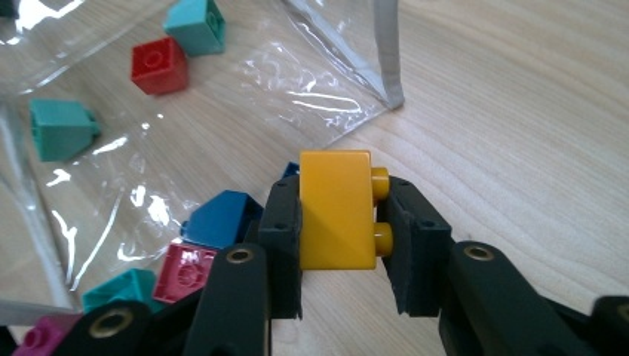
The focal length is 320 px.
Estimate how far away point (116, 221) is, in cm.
21.1
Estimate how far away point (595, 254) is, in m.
0.163
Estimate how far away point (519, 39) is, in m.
0.211
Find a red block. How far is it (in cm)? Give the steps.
Position in the image: (157, 57)
Edges: (133, 69), (186, 62)
Span in the image = √((186 - 133)² + (69 - 62)²) = 53 px
Actual span ≈ 3.6 cm
Distance = focal length · actual span / span in the image = 320 · 3.6 / 53 = 21.7 cm
